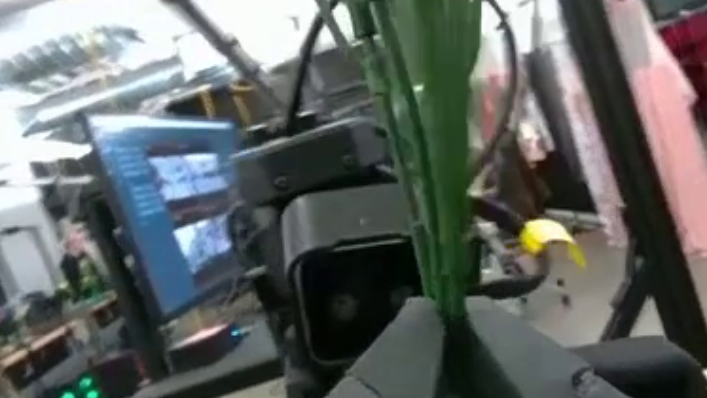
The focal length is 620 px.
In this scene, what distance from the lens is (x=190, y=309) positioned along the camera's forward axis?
4.178 ft

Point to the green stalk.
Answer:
(427, 108)

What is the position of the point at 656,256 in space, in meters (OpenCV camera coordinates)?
(0.307, 0.058, 0.598)

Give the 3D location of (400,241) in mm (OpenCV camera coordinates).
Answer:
(14, 13, 182)

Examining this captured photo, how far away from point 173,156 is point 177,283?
12.47 inches

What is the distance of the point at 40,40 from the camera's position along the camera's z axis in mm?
4388

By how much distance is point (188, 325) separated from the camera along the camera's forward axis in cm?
128.8

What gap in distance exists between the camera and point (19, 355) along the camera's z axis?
14.743 ft

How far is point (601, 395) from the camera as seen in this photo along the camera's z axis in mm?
65

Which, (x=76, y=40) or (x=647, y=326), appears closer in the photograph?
(x=647, y=326)

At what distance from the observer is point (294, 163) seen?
0.234m

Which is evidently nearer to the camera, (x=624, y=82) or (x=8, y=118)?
(x=624, y=82)

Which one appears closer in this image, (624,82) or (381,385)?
(381,385)

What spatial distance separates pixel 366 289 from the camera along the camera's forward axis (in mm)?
185

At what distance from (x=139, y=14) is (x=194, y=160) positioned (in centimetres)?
347.7

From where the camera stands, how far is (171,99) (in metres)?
4.776

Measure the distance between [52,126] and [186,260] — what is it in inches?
163.83

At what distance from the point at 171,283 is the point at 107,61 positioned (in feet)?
12.806
